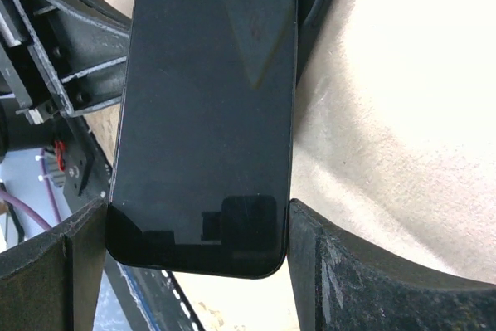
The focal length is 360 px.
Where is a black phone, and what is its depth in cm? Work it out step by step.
Position in the image: (200, 200)
Endpoints: (121, 113), (291, 122)
Size in the image = sqrt((291 - 121)^2 + (122 - 113)^2) = 170 px
Physical size: about 6.7 cm
Distance from the camera = focal length * physical size / size in the image = 360 * 6.7 / 170 = 14.2 cm
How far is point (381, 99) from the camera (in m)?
0.146
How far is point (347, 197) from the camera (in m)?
0.166
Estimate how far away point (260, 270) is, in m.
0.130
